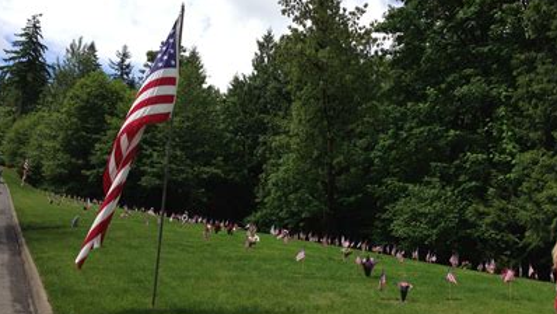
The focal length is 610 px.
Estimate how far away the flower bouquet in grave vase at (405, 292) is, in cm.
1100.0
